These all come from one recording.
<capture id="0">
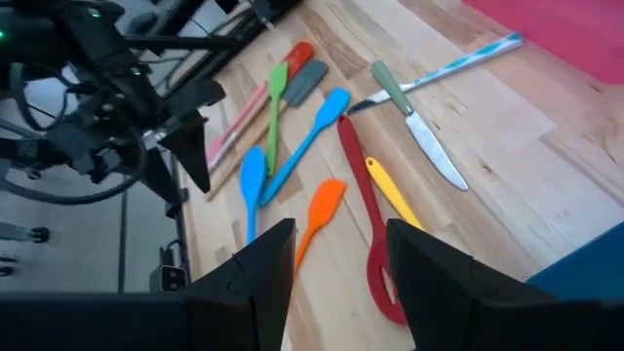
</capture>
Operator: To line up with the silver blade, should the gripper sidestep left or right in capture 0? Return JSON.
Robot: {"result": "right"}
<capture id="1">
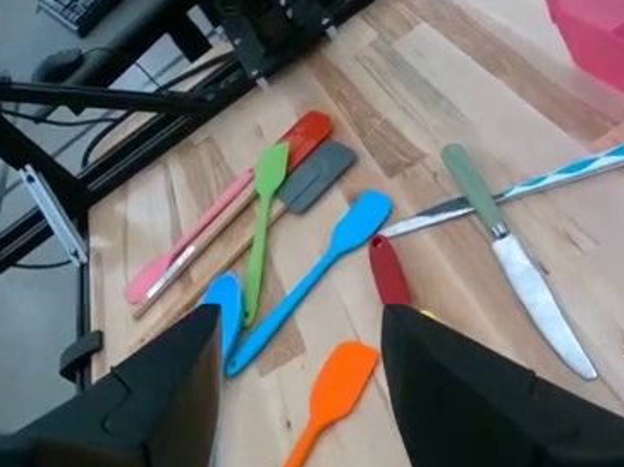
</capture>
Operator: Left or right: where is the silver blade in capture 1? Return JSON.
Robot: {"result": "right"}
